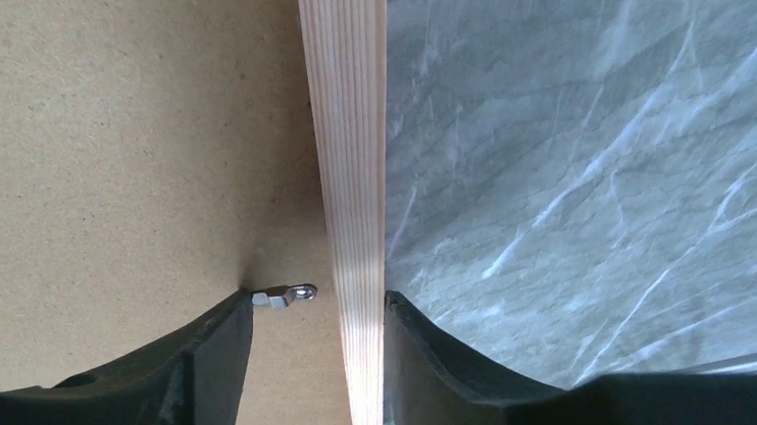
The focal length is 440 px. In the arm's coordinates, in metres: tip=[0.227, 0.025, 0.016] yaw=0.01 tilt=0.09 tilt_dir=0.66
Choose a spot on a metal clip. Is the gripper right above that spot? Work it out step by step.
Metal clip: pixel (278, 296)
Spot straight below the gripper: (315, 289)
Offset right in the image ≈ -0.013 m
Offset up in the image ≈ -0.001 m
Image right, in the arm's axes = (cos(yaw), sin(yaw)) = (cos(0.01), sin(0.01)) = (1.000, 0.010)
Image up, in the arm's axes = (-sin(yaw), cos(yaw)) = (-0.010, 1.000)
Move = offset right · image right + offset up · image up = -0.013 · (1.000, 0.010) + (-0.001) · (-0.010, 1.000) = (-0.013, -0.001) m
Goal = tip + move = (0.227, 0.025) + (-0.013, -0.001) = (0.214, 0.024) m
Length of the move = √((-0.013)² + (-0.001)²) = 0.013 m
Lined up (within 0.02 m)? 0.013 < 0.02, so yes
